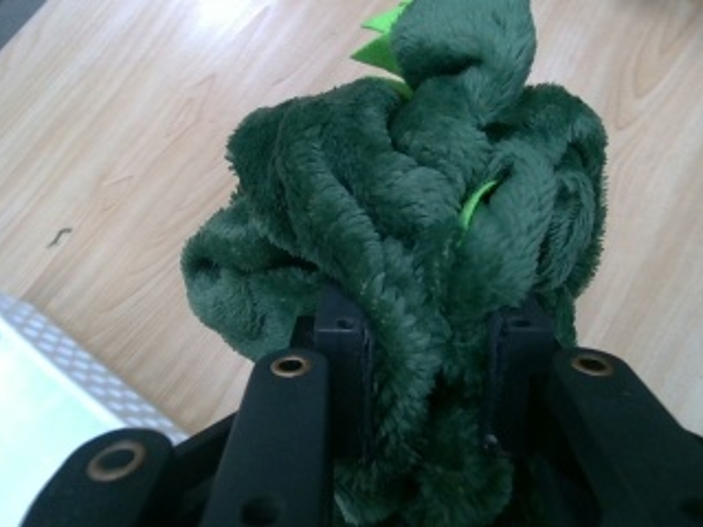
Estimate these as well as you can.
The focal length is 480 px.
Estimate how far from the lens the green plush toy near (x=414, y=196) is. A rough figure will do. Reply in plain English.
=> The camera depth at the green plush toy near (x=414, y=196) is 73 mm.
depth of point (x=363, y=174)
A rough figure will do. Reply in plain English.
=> Point (x=363, y=174) is at a depth of 77 mm.
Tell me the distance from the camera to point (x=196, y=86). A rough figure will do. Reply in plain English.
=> Point (x=196, y=86) appears at a camera distance of 361 mm.
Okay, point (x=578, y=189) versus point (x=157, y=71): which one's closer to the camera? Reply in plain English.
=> Between point (x=578, y=189) and point (x=157, y=71), the lens is nearest to point (x=578, y=189).
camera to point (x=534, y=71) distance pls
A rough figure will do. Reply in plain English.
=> The z-distance from the camera to point (x=534, y=71) is 321 mm.
